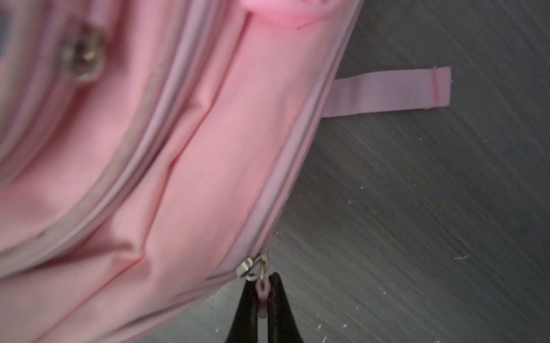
- How far off is the spot at pixel (353, 49) from whoever took this picture?
A) 29 centimetres
B) 14 centimetres
- B)
- Say the depth of the spot at pixel (402, 130).
A) 25 centimetres
B) 15 centimetres
- B)
- Can you tell how far the spot at pixel (145, 113) is from the camera?
A) 3 centimetres
B) 7 centimetres
- B)
- Which is closer to where the photo was taken from, the spot at pixel (430, 126) or the spot at pixel (82, 125)?
A) the spot at pixel (82, 125)
B) the spot at pixel (430, 126)
- A)
- Camera distance of the spot at pixel (415, 196)?
A) 15 centimetres
B) 8 centimetres
- A)
- The spot at pixel (408, 258) from the spot at pixel (82, 125), distance?
A) 22 centimetres
B) 35 centimetres
- A)
- How far off is the spot at pixel (402, 130) from the spot at pixel (145, 113)?
A) 9 centimetres
B) 17 centimetres
C) 24 centimetres
D) 12 centimetres
- B)
